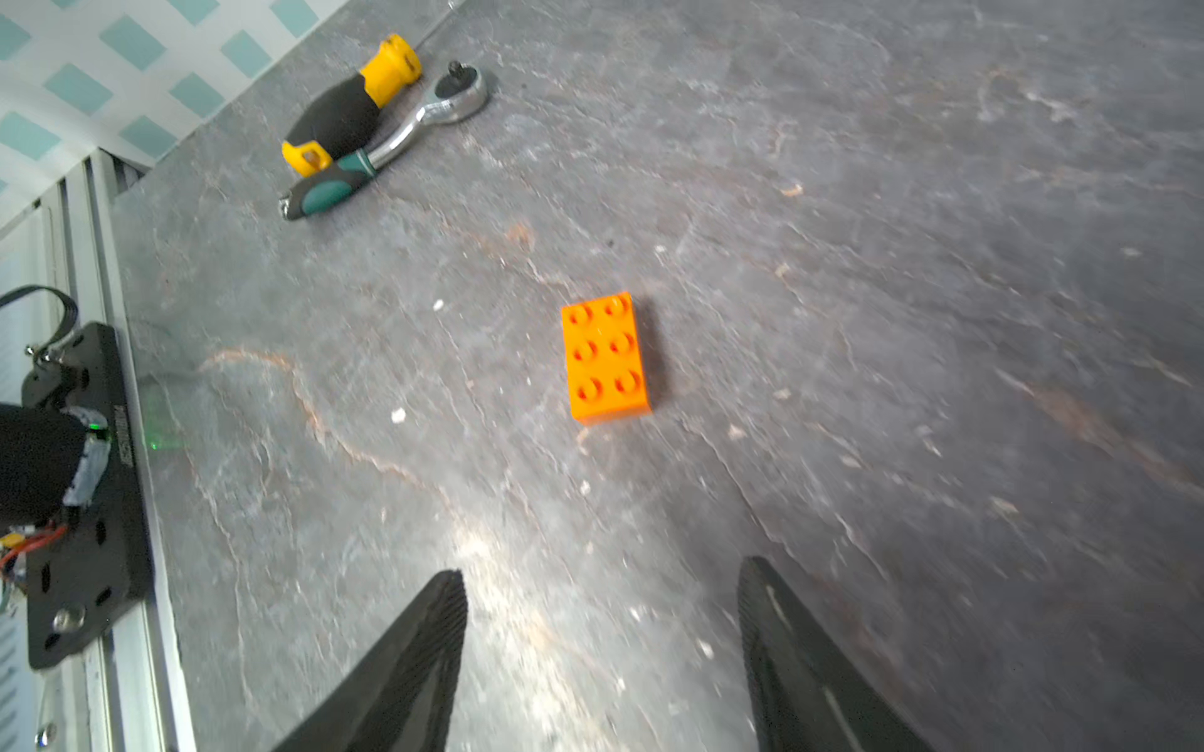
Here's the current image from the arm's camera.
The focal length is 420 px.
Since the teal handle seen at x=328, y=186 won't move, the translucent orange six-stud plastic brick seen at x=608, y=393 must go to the left in the image to meet it.
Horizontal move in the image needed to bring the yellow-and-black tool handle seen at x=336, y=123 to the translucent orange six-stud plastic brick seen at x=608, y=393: right.
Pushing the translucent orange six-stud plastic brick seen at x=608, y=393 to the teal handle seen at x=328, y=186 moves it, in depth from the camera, farther
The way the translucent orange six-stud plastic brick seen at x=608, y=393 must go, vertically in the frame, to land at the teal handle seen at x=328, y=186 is up.
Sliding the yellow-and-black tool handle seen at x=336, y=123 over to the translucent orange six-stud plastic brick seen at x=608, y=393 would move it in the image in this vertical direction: down.
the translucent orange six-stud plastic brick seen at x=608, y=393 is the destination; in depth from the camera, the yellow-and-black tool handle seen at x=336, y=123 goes closer
